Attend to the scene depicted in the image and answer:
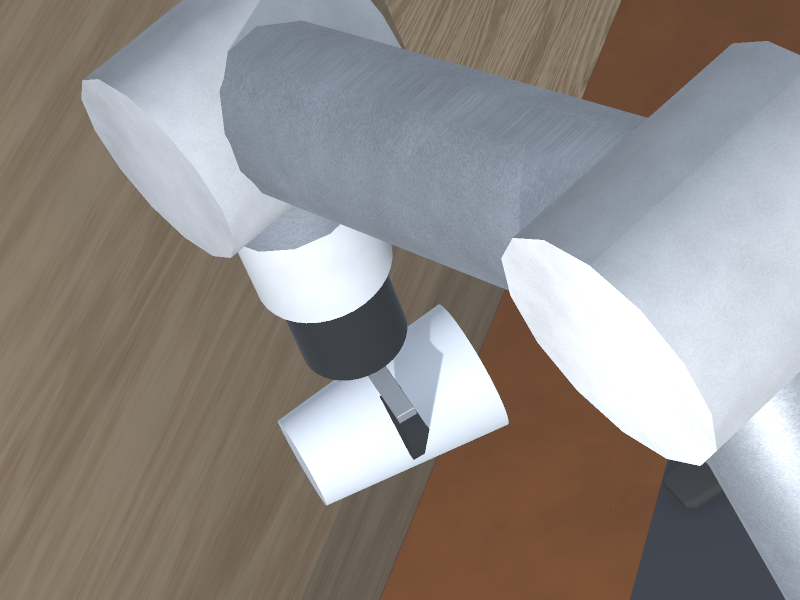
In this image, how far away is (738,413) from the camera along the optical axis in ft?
3.053

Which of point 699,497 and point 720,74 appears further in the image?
point 699,497

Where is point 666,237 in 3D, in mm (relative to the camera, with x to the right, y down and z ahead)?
(94, -22, 913)

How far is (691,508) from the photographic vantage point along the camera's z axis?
5.090ft

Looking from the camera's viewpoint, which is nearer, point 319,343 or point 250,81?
point 250,81

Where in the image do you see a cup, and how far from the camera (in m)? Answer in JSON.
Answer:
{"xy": [362, 428], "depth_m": 1.421}

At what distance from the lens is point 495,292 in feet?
7.592

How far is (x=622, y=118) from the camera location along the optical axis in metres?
1.003

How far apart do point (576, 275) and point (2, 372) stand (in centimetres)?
79.7

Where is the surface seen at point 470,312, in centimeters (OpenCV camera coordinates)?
(6.2, 1.1, 226.9)

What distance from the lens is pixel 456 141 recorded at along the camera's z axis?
1045mm

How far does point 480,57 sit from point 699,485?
1.433 m

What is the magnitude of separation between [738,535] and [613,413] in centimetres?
55.8

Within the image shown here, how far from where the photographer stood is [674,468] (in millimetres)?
1570

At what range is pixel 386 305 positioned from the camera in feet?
4.461

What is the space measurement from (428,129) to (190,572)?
85.8 centimetres

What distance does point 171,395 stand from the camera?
1834 mm

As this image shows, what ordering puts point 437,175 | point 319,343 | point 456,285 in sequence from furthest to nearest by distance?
point 456,285 → point 319,343 → point 437,175
